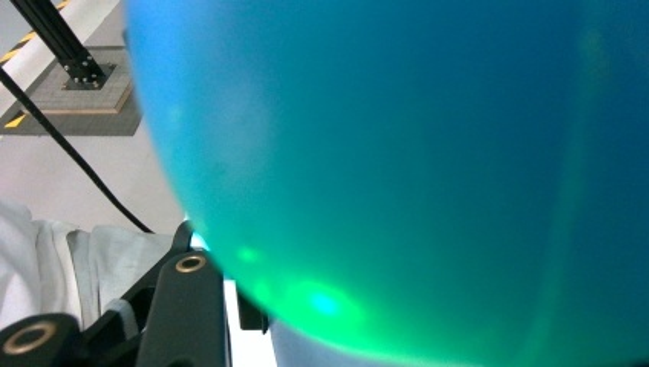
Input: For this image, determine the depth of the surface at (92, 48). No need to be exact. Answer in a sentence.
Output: The distance from the camera to the surface at (92, 48) is 1.58 m.
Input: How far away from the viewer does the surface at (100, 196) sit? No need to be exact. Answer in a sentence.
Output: The camera is separated from the surface at (100, 196) by 1.08 m.
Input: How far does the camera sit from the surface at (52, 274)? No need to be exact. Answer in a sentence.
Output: The z-distance from the camera to the surface at (52, 274) is 0.34 m.
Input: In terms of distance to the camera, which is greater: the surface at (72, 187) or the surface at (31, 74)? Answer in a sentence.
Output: Between the surface at (72, 187) and the surface at (31, 74), the more distant from the lens is the surface at (31, 74).
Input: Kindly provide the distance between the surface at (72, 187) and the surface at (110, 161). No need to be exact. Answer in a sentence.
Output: Measured point to point, the surface at (72, 187) and the surface at (110, 161) are 0.14 m apart.
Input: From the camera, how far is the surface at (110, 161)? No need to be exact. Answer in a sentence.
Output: The estimated depth of the surface at (110, 161) from the camera is 1.16 m.
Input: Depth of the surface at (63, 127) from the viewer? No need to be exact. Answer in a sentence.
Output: From the viewpoint of this photo, the surface at (63, 127) is 1.27 m away.
